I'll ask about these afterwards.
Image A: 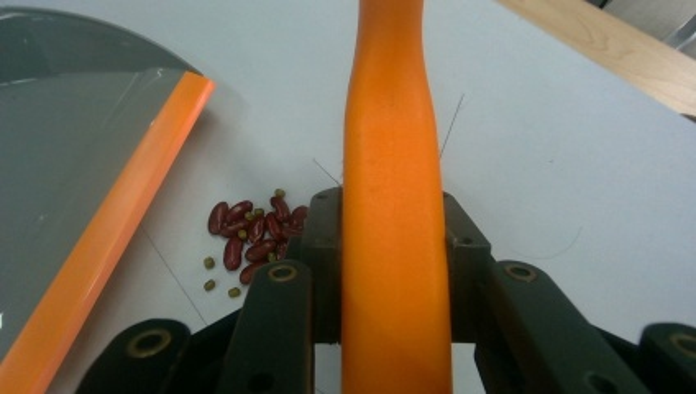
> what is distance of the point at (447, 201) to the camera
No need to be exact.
10 cm
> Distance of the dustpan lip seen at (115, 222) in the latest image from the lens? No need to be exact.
16 cm
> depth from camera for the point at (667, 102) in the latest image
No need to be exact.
27 cm
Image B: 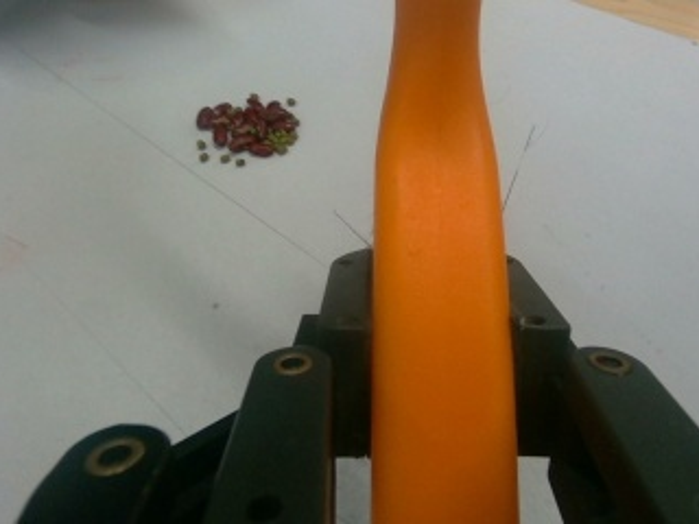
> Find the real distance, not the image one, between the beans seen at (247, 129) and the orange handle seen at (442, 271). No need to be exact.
23 cm
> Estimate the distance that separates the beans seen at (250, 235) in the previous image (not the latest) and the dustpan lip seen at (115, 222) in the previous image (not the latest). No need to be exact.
6 cm
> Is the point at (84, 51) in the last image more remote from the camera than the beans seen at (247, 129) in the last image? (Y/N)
Y
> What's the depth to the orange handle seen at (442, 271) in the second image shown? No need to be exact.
8 cm
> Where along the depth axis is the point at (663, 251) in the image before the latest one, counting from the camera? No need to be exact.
18 cm
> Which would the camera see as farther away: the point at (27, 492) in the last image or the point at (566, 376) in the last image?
The point at (27, 492) in the last image
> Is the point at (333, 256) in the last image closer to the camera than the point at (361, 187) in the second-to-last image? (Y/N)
N
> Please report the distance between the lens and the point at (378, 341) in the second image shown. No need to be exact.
8 cm
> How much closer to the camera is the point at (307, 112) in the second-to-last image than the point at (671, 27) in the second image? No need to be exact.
13 cm
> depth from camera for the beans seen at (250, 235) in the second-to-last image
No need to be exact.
17 cm
